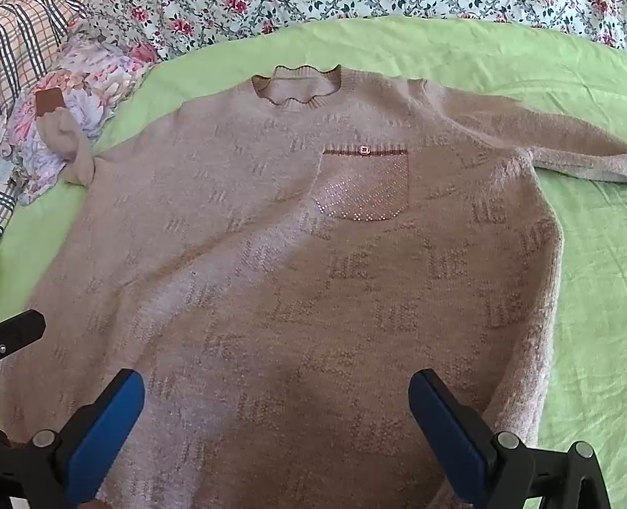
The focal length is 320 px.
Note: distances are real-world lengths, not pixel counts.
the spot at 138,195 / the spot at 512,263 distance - 33.2 cm
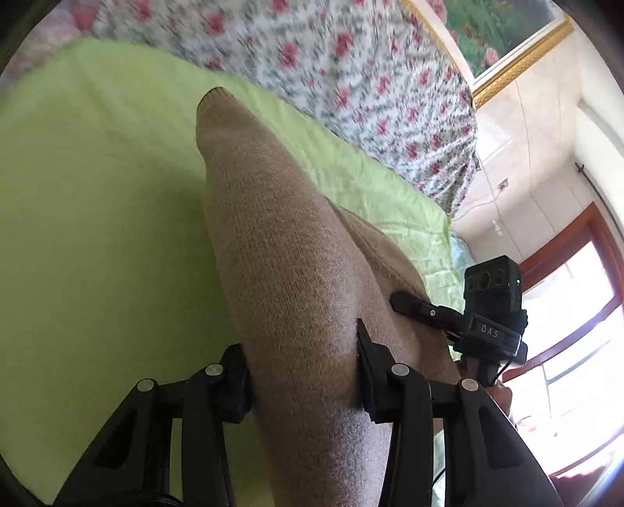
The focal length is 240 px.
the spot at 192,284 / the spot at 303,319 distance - 13.4 cm
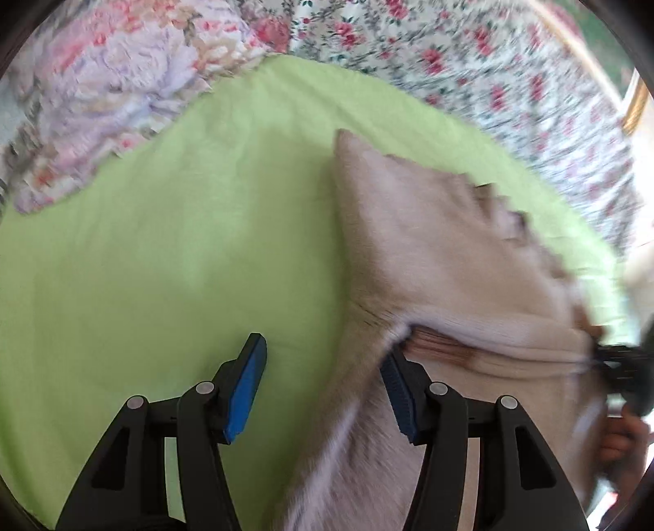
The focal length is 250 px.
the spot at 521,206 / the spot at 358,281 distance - 37.9 cm
